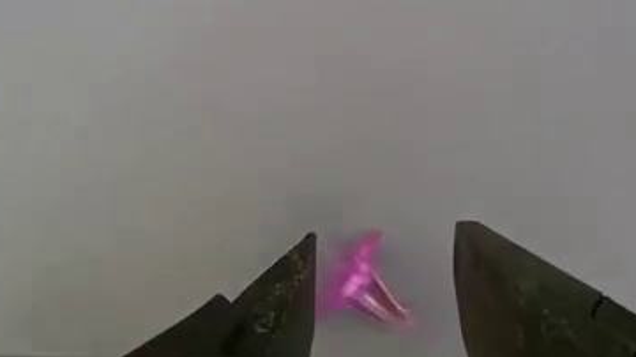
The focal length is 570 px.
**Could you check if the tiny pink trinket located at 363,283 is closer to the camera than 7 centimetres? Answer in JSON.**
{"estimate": false}

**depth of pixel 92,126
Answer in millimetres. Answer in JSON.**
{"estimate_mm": 136}

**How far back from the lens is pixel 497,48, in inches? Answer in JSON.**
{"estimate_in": 5.6}

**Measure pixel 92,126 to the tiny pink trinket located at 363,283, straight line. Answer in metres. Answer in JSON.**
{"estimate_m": 0.074}

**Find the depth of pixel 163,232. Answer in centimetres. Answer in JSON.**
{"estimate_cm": 13.3}

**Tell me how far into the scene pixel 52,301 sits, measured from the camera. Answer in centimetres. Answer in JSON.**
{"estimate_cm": 13.0}

